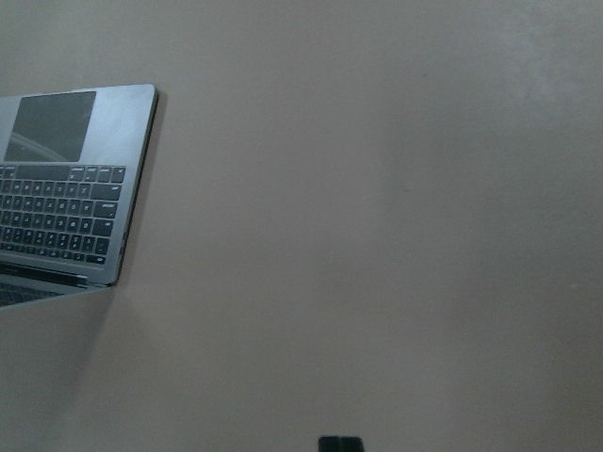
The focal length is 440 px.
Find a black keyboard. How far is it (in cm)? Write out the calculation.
Position in the image: (57, 207)
Opposite edges: (59, 258), (62, 165)
Size in the image = √((62 - 59)² + (258 - 165)²) = 93 px
True size ≈ 10.6 cm
Depth = focal length × true size / size in the image = 440 × 10.6 / 93 = 50.2 cm
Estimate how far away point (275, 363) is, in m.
0.343
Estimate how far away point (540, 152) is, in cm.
30.0
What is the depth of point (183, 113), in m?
0.441
